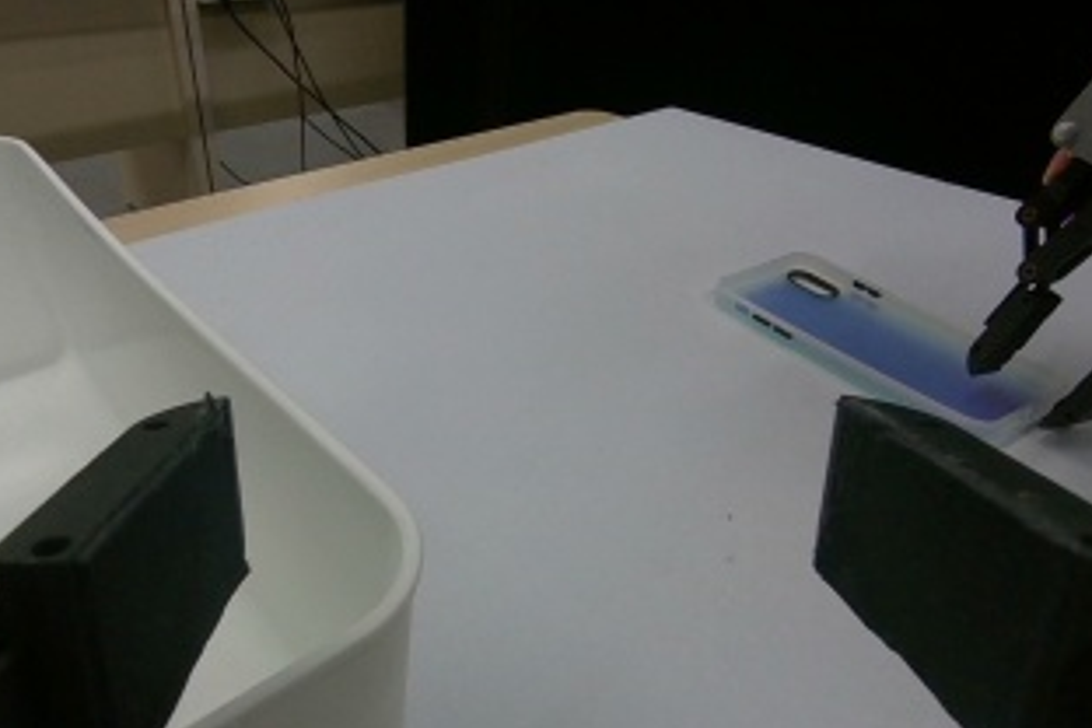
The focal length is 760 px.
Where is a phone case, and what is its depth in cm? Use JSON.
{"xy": [803, 302], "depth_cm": 40.3}
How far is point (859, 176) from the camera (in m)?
0.583
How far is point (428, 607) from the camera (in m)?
0.231
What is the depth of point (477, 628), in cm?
22.6
